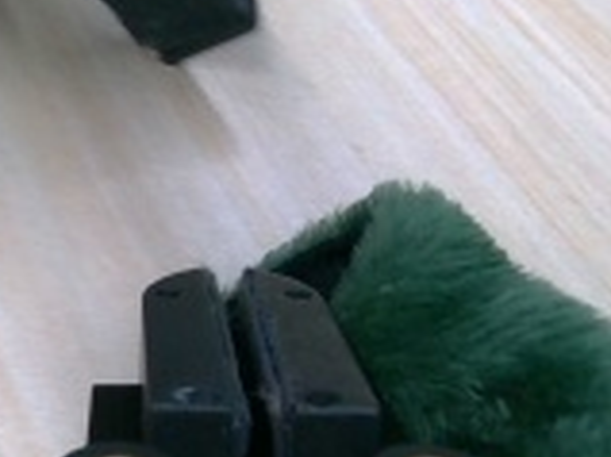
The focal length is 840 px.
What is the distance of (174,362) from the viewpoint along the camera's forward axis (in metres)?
0.078

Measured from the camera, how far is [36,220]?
0.125 meters

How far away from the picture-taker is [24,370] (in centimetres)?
11.3

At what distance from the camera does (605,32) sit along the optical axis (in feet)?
0.510

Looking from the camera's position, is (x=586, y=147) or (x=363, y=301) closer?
(x=363, y=301)

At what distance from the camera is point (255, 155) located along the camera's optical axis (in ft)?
0.445

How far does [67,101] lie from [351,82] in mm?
48

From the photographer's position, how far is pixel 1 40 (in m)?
0.141

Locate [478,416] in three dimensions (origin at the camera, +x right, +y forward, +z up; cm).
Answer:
(1.6, 8.6, -1.9)

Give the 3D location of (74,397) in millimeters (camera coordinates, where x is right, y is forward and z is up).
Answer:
(-32, 112, -24)

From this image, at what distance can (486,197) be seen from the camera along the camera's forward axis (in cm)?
13.6

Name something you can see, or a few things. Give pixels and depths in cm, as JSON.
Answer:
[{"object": "green fuzzy cloth", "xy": [520, 374], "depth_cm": 8.7}]

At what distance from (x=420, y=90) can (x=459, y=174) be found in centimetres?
1.7

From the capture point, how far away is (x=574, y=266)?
132mm

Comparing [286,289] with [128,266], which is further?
[128,266]

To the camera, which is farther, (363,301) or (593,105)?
(593,105)

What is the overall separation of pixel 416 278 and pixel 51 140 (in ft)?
0.225

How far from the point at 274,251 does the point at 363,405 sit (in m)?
0.050
